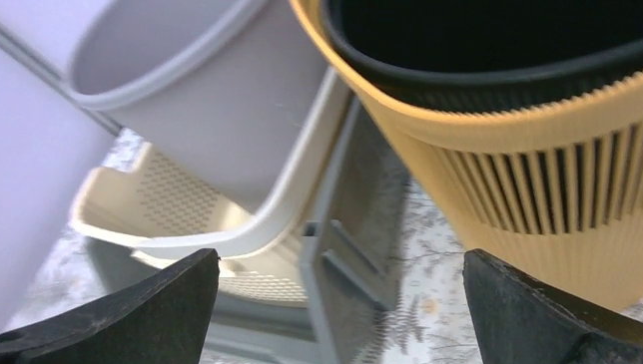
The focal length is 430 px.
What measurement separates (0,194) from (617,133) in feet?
3.144

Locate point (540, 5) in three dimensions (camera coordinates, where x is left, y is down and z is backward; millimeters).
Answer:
(-166, -134, -325)

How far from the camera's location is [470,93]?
6.27 inches

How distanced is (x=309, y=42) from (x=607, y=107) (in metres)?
0.288

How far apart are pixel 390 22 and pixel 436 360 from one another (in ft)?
0.969

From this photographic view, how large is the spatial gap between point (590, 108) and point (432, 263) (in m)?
0.335

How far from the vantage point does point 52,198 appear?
883mm

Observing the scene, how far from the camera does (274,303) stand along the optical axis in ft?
1.592

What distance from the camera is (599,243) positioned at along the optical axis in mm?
210

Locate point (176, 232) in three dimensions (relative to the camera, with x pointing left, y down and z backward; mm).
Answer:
(177, 63, -533)

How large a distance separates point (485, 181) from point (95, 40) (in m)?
0.435

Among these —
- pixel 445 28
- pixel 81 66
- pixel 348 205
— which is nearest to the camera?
pixel 445 28

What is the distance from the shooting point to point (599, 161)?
15.5 cm

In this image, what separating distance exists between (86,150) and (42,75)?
0.164 m

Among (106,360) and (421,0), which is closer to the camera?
(106,360)

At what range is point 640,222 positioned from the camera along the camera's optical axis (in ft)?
0.651

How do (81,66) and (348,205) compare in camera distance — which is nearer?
(348,205)

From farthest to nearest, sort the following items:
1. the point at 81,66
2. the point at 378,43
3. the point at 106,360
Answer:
1. the point at 81,66
2. the point at 378,43
3. the point at 106,360

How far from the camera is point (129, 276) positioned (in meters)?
0.486

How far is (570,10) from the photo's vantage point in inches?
12.56

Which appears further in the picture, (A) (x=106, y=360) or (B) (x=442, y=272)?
(B) (x=442, y=272)

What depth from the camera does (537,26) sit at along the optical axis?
0.332 meters

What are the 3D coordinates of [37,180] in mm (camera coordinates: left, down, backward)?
(553, -3, -863)
